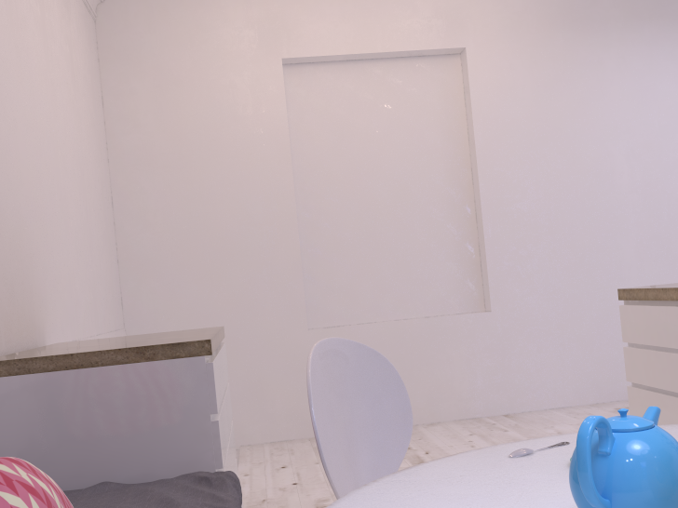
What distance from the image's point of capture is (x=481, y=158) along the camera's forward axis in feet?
18.2

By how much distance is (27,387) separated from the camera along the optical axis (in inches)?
89.6

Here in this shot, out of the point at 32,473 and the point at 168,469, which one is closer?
the point at 32,473

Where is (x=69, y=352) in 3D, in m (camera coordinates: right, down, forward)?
(-0.77, 0.28, 2.38)

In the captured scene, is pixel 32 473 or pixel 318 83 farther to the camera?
pixel 318 83

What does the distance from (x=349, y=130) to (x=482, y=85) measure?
944 mm

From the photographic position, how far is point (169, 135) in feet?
17.5

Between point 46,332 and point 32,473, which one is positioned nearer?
point 32,473

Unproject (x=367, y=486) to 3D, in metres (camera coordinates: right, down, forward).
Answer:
(0.05, 0.37, 1.32)

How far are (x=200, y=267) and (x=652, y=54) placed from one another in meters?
3.41

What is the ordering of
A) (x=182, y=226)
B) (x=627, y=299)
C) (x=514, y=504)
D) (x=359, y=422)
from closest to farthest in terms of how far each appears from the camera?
(x=514, y=504) < (x=359, y=422) < (x=627, y=299) < (x=182, y=226)

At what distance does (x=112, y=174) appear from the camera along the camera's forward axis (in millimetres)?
5286

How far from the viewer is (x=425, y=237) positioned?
5.61m

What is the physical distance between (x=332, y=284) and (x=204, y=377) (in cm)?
322

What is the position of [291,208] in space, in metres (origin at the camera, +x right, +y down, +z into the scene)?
(-0.31, -0.29, 5.39)

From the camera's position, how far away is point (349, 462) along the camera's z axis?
5.93 ft

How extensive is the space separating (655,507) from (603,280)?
4914 millimetres

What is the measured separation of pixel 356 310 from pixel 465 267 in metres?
0.81

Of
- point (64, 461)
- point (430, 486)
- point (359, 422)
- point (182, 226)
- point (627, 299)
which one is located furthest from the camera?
point (182, 226)

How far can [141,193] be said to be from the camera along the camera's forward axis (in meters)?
5.30

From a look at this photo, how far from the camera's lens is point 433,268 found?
221 inches

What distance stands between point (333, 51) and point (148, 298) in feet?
6.57

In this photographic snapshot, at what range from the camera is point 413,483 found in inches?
51.3
